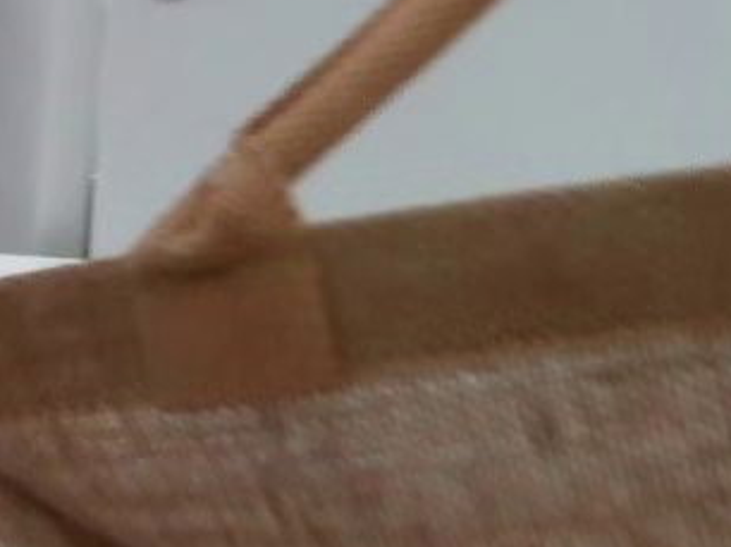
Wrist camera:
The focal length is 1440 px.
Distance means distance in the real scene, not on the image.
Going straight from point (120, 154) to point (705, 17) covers 35 centimetres.
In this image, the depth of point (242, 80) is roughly 82 centimetres.
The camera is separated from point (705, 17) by 85 centimetres.
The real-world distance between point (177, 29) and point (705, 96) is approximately 32 centimetres.
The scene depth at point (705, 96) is 87 centimetres.
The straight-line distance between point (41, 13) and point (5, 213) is 13 centimetres.
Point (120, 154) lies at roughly 83 centimetres from the camera.
